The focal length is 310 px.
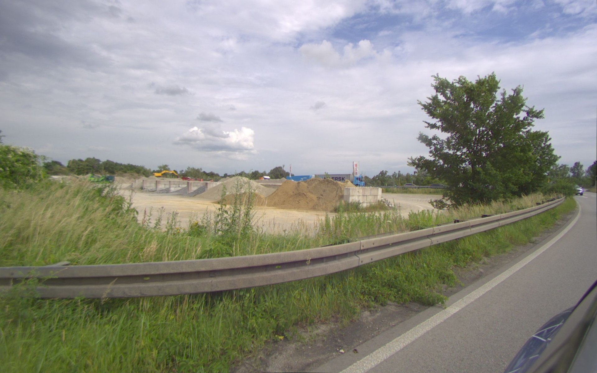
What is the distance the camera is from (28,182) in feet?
20.9

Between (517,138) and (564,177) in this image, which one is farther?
(564,177)

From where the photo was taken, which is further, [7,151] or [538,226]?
[538,226]

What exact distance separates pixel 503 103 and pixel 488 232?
10.2m

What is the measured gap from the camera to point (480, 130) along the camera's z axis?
16292 mm

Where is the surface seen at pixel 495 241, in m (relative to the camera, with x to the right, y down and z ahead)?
(4.71, 1.32, 7.24)

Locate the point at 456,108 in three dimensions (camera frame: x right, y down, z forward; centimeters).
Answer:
(835, -370, 1593)

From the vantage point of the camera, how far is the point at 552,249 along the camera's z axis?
7150 mm

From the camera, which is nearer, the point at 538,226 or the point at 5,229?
the point at 5,229

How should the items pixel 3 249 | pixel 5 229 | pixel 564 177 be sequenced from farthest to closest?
pixel 564 177, pixel 5 229, pixel 3 249

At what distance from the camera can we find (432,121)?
59.0ft

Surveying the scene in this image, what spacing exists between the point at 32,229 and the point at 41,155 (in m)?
4.80

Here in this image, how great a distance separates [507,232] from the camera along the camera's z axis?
26.9 feet

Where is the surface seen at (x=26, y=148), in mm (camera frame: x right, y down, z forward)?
(-6803, -852, 7830)

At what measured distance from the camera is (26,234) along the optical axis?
4212mm

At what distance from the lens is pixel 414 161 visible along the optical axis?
19483 millimetres

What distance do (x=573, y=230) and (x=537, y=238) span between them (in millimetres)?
3048

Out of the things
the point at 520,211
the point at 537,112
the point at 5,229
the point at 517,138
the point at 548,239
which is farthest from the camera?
the point at 517,138

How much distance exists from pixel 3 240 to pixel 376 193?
114 feet

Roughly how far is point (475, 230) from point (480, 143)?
39.0 ft

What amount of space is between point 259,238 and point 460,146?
1256 cm

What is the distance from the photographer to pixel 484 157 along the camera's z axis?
1612 centimetres

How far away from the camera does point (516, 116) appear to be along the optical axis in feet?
50.2
